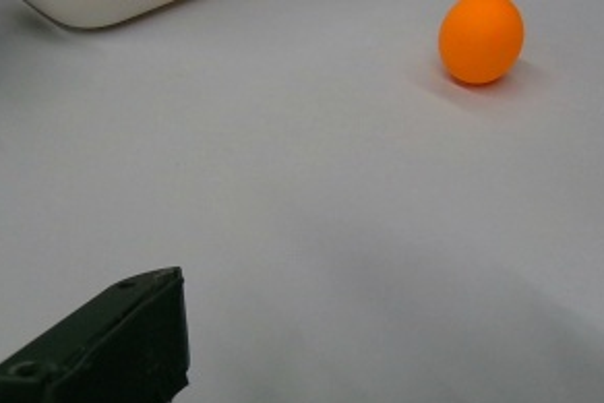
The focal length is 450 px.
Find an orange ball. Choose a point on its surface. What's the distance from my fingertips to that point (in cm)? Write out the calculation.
Where the fingertips would meet: at (394, 274), depth ≈ 11.2 cm
Orange ball: at (482, 25), depth ≈ 20.2 cm
Forward = object depth - fingertip depth = 20.2 - 11.2 = 9.0 cm
Right of the fingertips ≈ 4.7 cm
Down from the fingertips ≈ -10.7 cm
Straight-line distance = √(forward² + right² + down²) = √(9.0² + 4.7² + (-10.7)²) = 14.8 cm
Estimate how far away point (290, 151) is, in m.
0.20
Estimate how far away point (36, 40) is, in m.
0.27
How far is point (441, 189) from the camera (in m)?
0.18
